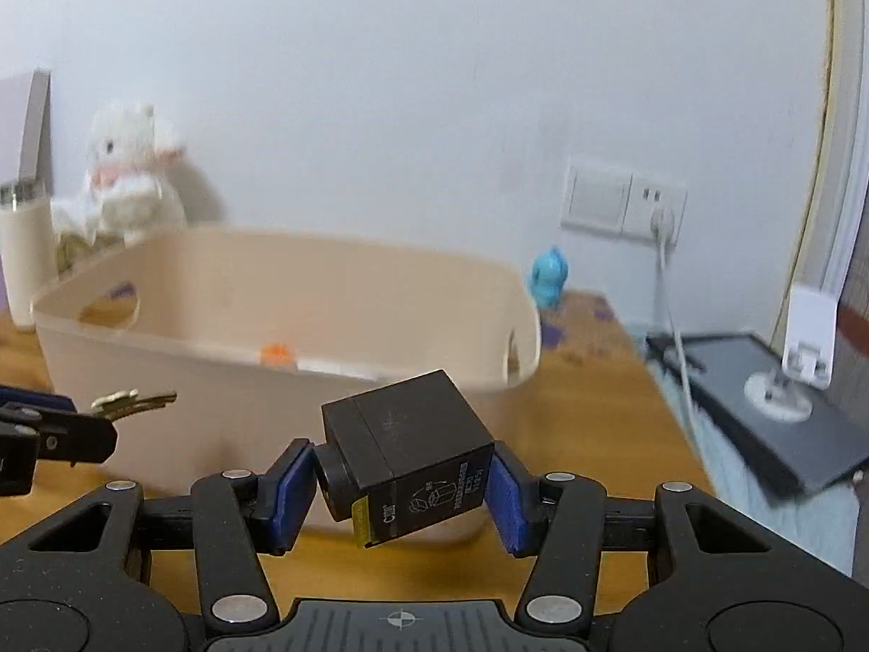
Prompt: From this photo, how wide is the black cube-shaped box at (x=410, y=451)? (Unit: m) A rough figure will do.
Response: 0.04 m

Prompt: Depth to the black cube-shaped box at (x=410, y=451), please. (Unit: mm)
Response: 124 mm, roughly.

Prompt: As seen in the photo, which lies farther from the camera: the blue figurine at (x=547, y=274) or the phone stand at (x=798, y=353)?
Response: Looks like the blue figurine.

